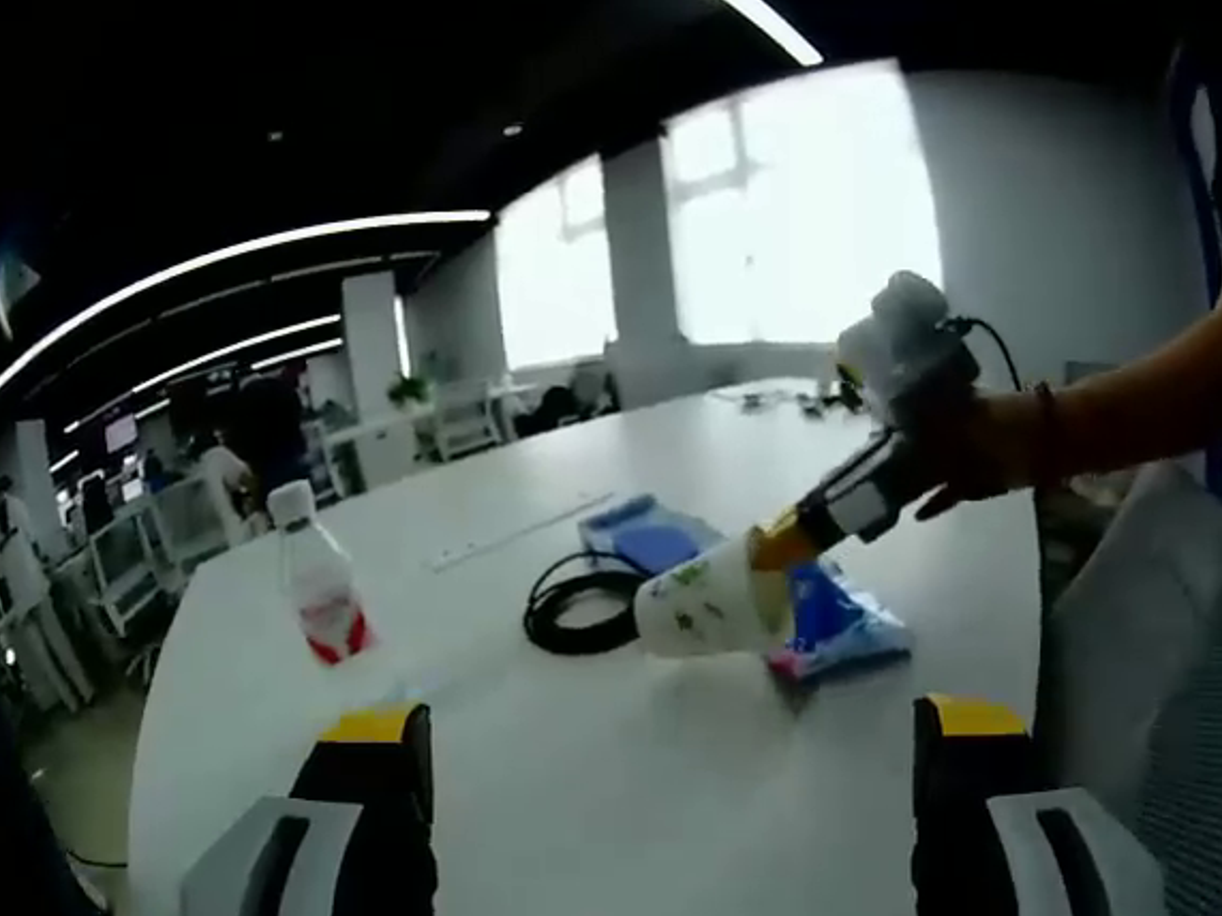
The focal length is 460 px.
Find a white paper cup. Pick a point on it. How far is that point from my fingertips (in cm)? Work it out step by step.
Where the fingertips would meet: at (650, 688), depth ≈ 12.4 cm
White paper cup: at (711, 606), depth ≈ 24.6 cm
Ahead = object depth - fingertip depth = 24.6 - 12.4 = 12.2 cm
Right of the fingertips ≈ 3.1 cm
Down from the fingertips ≈ 0.1 cm
Distance = √(ahead² + right² + down²) = √(12.2² + 3.1² + 0.1²) = 12.6 cm
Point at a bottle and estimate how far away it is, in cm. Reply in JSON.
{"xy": [317, 570], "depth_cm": 21.7}
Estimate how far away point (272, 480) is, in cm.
185.9
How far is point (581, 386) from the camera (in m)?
3.10
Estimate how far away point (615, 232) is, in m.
2.92
